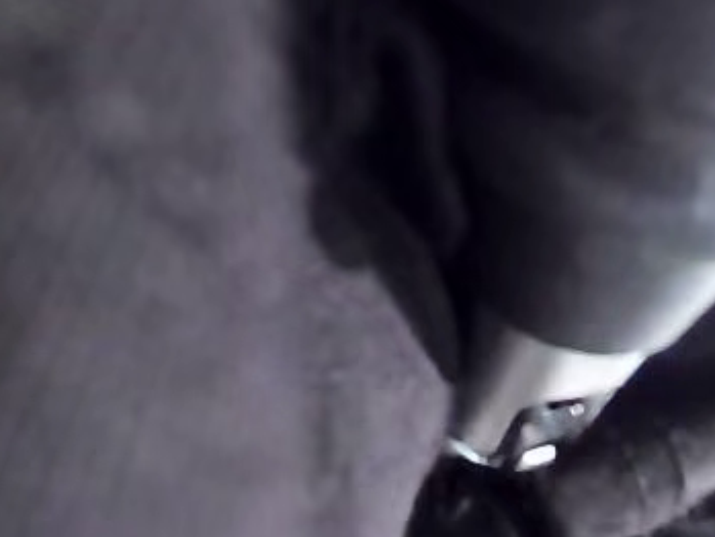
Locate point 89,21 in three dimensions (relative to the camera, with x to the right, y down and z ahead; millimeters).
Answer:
(-23, -21, 53)

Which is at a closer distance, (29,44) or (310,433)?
(29,44)

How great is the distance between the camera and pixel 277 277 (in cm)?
7.0

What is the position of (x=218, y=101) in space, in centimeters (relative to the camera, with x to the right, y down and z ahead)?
(-1.4, -1.6, 6.1)

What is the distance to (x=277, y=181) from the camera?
0.07 meters

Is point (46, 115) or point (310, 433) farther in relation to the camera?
point (310, 433)

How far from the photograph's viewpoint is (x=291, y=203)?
0.07 meters

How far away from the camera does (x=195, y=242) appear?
6.2 cm

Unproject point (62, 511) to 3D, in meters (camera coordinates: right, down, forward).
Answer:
(-0.025, 0.020, 0.054)

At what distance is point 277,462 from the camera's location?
0.234 feet

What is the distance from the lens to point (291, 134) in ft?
0.22

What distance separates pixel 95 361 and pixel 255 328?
1.8cm

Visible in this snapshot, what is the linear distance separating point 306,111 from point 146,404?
0.113 ft

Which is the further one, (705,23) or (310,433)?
(310,433)

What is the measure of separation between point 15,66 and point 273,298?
0.03 metres

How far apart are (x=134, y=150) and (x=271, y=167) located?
1.5 cm

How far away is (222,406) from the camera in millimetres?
65

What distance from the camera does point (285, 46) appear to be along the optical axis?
0.06 metres

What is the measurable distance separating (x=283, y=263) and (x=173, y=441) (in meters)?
0.02

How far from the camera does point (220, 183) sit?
0.06 meters
